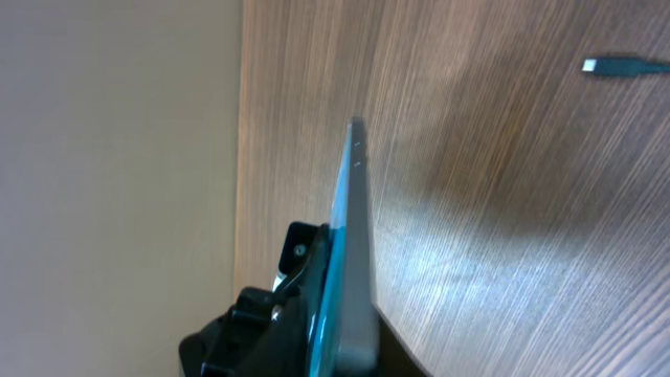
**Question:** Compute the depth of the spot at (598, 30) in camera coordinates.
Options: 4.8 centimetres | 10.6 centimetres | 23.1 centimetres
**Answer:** 23.1 centimetres

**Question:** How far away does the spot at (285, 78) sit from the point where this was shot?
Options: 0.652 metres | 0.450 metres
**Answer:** 0.450 metres

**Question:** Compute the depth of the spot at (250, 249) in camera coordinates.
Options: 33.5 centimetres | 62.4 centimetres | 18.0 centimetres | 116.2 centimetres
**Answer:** 62.4 centimetres

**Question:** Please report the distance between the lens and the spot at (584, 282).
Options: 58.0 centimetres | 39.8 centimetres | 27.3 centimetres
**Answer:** 27.3 centimetres

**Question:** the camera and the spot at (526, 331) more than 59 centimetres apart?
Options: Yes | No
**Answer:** No

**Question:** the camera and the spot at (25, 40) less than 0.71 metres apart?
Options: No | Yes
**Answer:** Yes

